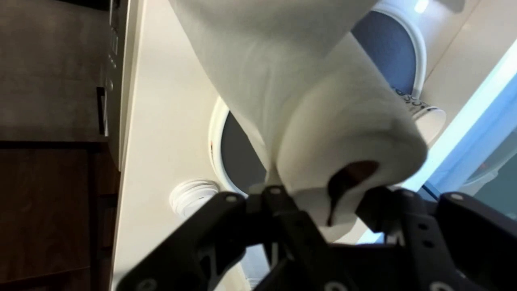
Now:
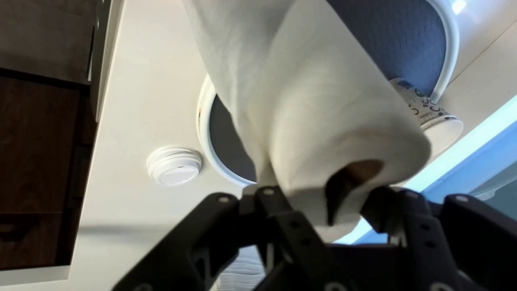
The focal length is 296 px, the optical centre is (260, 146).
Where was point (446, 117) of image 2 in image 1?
[428, 109]
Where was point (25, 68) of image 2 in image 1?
[33, 137]
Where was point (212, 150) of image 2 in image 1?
[226, 175]
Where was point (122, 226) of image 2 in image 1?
hidden
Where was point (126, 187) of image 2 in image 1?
[153, 226]
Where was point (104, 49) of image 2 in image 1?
[121, 106]
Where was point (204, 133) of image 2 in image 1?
[217, 162]
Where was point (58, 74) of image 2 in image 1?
[64, 137]
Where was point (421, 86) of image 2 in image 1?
[400, 86]
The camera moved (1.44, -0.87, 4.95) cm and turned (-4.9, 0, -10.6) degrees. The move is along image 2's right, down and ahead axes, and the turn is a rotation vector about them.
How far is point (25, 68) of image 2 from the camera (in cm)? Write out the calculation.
Same point in image 1: (33, 137)
Lens distortion: small
Without the rotation = (33, 137) rotated by (4.9, 0, 10.6) degrees = (38, 69)
Shift in x = 38 - 25 = 13 px
Pixels from centre = 38 - 260 = -222 px
Depth = (focal length * move right - pixels from centre * move ahead) / shift = (296 * 1.44 - (-222) * 4.95) / 13 = (426.24 - (-1098.9)) / 13 = 1525.14 / 13 = 117.3 cm
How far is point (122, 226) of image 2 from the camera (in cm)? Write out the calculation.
Same point in image 1: hidden, so can't triangulate
Estimated depth ≈ 63.9 cm
